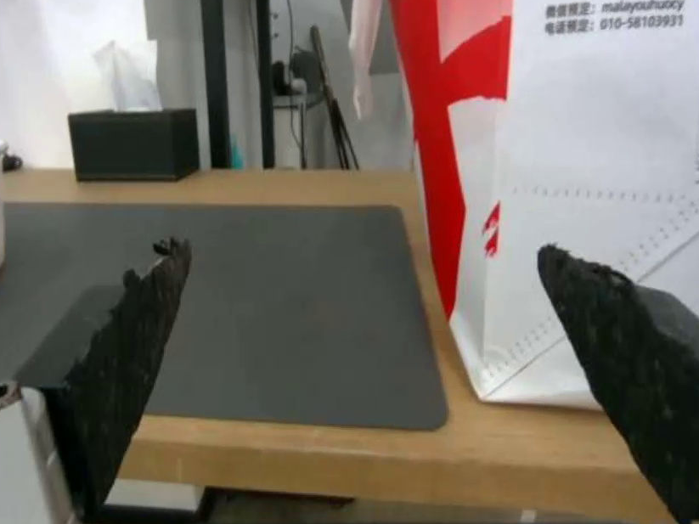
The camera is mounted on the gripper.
distance from camera to the spot at <609, 254>?
(A) 10 centimetres
(B) 22 centimetres
B
distance from camera to the spot at <110, 132>?
(A) 41 centimetres
(B) 74 centimetres
B
distance from camera to the spot at <590, 296>?
(A) 10 centimetres
(B) 5 centimetres
(C) 22 centimetres
A
distance from camera to the spot at <674, 146>?
(A) 40 centimetres
(B) 20 centimetres
B
distance from camera to the spot at <38, 92>?
(A) 273 centimetres
(B) 152 centimetres
(C) 85 centimetres
C
